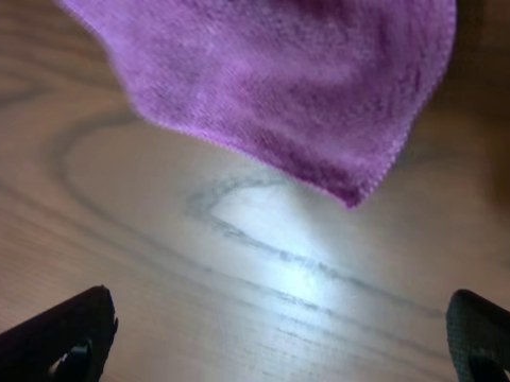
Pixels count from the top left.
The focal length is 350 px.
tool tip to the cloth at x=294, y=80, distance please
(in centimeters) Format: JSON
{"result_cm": 7.8}
